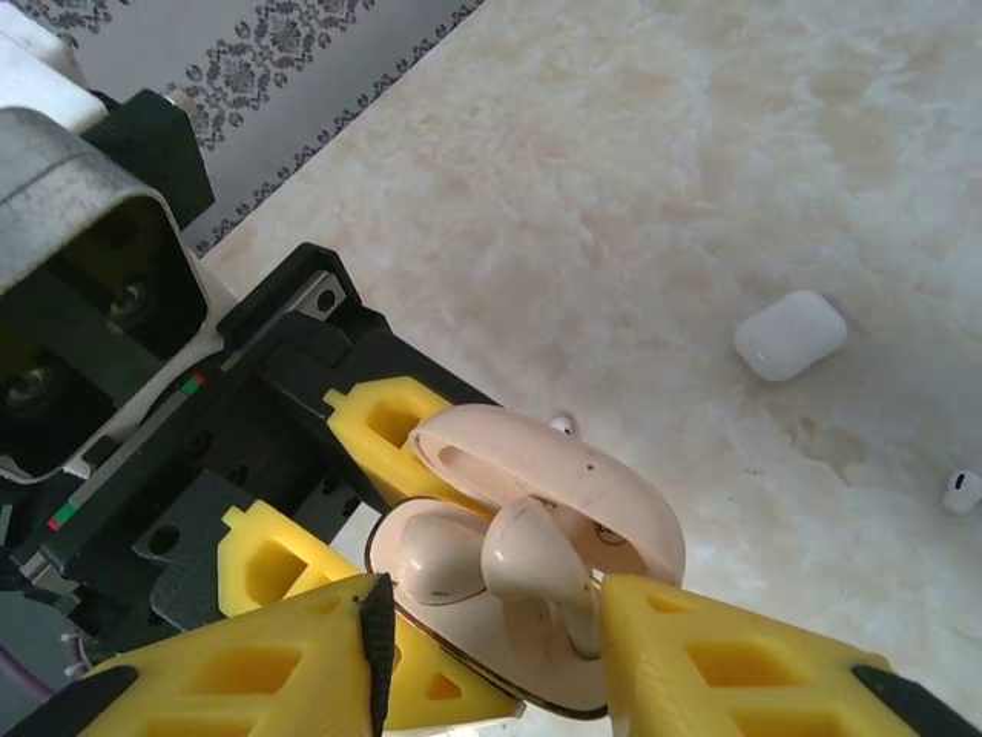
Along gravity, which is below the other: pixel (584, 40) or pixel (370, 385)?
pixel (584, 40)
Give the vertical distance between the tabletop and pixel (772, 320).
1.9cm
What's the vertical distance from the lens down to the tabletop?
37.8cm
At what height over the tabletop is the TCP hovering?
28.3cm
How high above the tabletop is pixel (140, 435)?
28.4cm
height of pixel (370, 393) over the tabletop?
27.0cm
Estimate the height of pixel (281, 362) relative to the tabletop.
27.5cm
